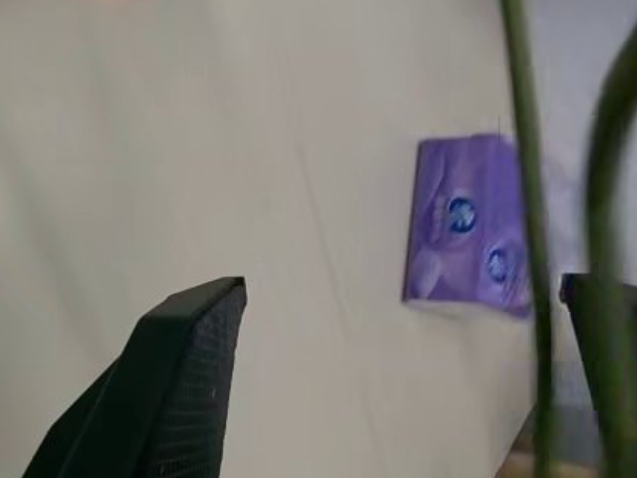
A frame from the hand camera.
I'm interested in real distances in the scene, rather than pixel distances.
The straight-line distance between point x=450, y=226 and point x=19, y=99 is 284 millimetres.
Depth-wise, of point x=0, y=39 and point x=211, y=291, the nearer is point x=211, y=291.
The estimated distance from point x=0, y=39 to point x=17, y=255 is 64 millimetres.
As the crow flies, point x=393, y=292 to point x=266, y=186 is 146 millimetres.
Of point x=266, y=186 and point x=19, y=99, the one nearer the lens is point x=19, y=99.
